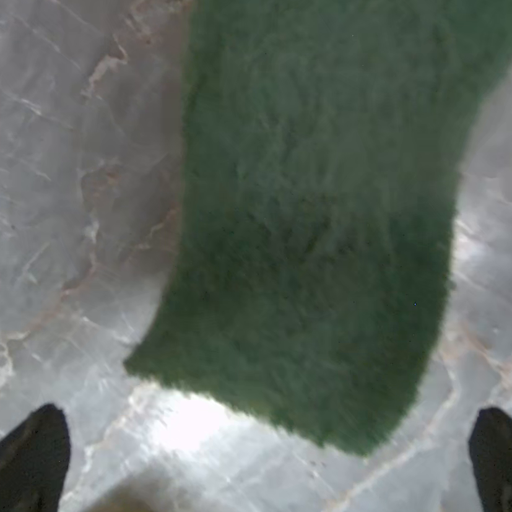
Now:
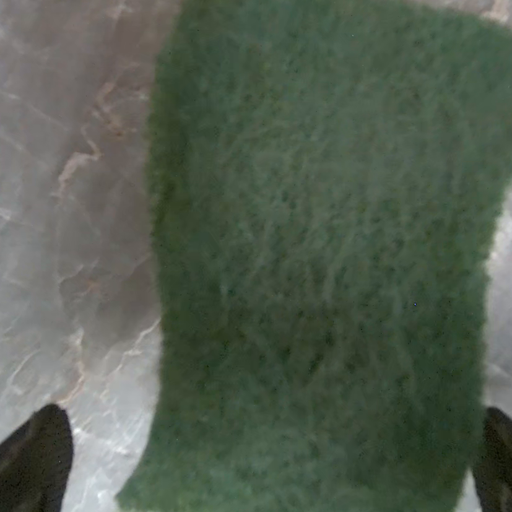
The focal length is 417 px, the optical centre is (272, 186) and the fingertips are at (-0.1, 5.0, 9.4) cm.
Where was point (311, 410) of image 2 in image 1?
[304, 287]
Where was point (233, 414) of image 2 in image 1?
[237, 286]
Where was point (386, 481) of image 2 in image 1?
[362, 357]
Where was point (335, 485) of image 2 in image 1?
[319, 359]
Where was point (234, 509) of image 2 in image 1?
[228, 378]
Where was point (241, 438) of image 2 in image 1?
[241, 309]
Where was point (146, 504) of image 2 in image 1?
[150, 369]
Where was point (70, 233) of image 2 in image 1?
[95, 131]
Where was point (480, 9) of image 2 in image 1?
out of view
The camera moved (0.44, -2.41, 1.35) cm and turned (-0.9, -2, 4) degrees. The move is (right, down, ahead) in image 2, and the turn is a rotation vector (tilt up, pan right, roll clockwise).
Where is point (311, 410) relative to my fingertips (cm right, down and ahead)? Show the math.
Match in image 1: (304, 287)
Lens distortion: small
Corrected for the turn = (304, 287) rotated by (0.9, 2, -4) degrees = (325, 277)
Parallax in y = 277 - 410 = -133 px
Pixels from centre = 277 - 186 = 91 px
Depth = (focal length * move down - pixels from centre * move ahead) / parallax = (417 * (-2.41) - 91 * 1.35) / (-133) = (-1004.97 - 122.85) / (-133) = -1127.82 / (-133) = 8.5 cm
Right of the camera ~ 0.8 cm
Down from the camera ~ 4.2 cm
From the fingertips = (right, down, depth) - fingertips = (0.8, 4.2, 8.5) - (-0.1, 5.0, 9.4) = (0.9, -0.8, -0.9) cm
Between the fingers? maybe
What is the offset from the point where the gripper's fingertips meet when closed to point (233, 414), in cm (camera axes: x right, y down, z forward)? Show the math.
Match in image 1: (237, 286)
Lens distortion: small
Corrected for the turn = (237, 286) rotated by (0.9, 2, -4) degrees = (258, 281)
Parallax in y = 281 - 414 = -133 px
Pixels from centre = 281 - 186 = 95 px
Depth = (focal length * move down - pixels from centre * move ahead) / parallax = (417 * (-2.41) - 95 * 1.35) / (-133) = (-1004.97 - 128.25) / (-133) = -1133.22 / (-133) = 8.5 cm
Right of the camera ~ -0.8 cm
Down from the camera ~ 4.3 cm
From the fingertips = (right, down, depth) - fingertips = (-0.8, 4.3, 8.5) - (-0.1, 5.0, 9.4) = (-0.7, -0.7, -0.9) cm
Between the fingers? maybe
